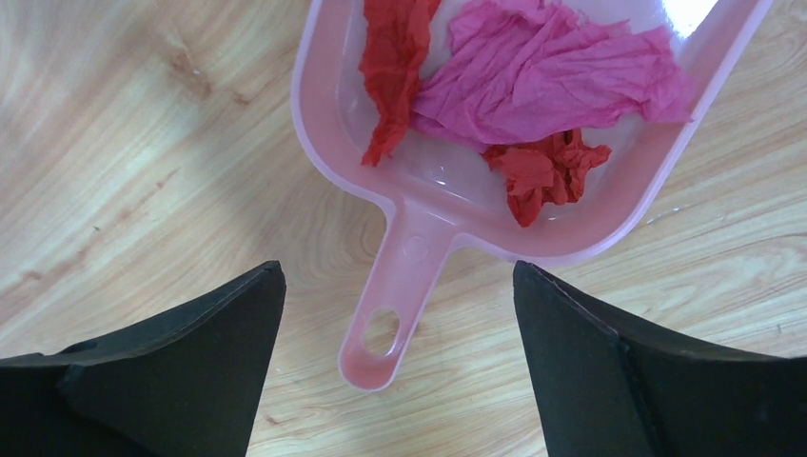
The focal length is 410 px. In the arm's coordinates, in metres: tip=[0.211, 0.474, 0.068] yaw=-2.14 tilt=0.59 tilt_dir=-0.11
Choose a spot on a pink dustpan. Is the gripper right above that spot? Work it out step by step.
Pink dustpan: pixel (435, 189)
Going straight down, the gripper lands at: (408, 241)
Error right in the image: about 0.008 m
Error up in the image: about 0.019 m
Image right, in the arm's axes = (cos(yaw), sin(yaw)) = (cos(-2.14), sin(-2.14)) = (-0.539, -0.842)
Image up, in the arm's axes = (-sin(yaw), cos(yaw)) = (0.842, -0.539)
Move = error right * image right + error up * image up = 0.008 * (-0.539, -0.842) + 0.019 * (0.842, -0.539) = (0.012, -0.017) m
New position = tip + move = (0.211, 0.474) + (0.012, -0.017) = (0.223, 0.457) m
Length of the move = sqrt(0.012^2 + (-0.017)^2) = 0.021 m
Lined up (within 0.02 m)? 0.021 >= 0.02, so no
